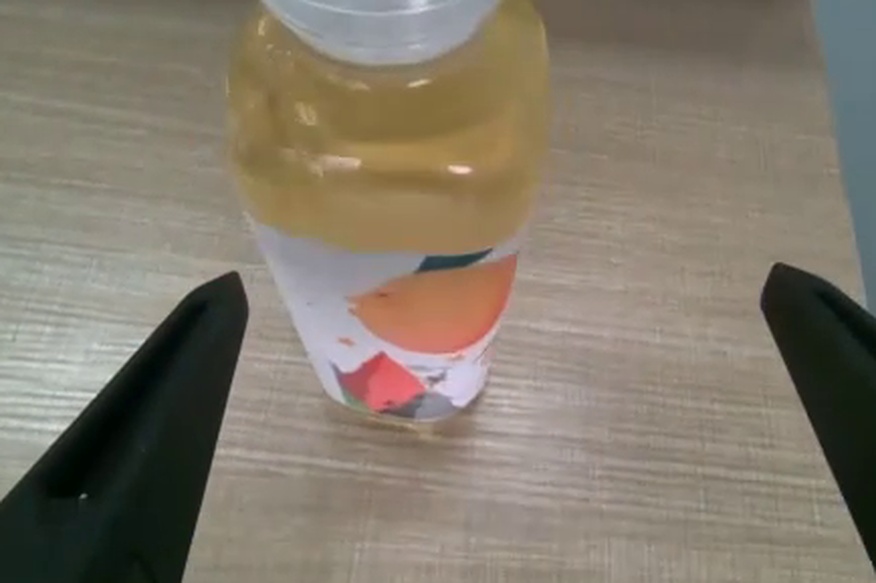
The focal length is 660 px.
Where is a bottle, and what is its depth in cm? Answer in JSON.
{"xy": [392, 186], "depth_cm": 12.0}
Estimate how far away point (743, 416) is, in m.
0.265
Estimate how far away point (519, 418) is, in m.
0.259
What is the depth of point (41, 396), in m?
0.249
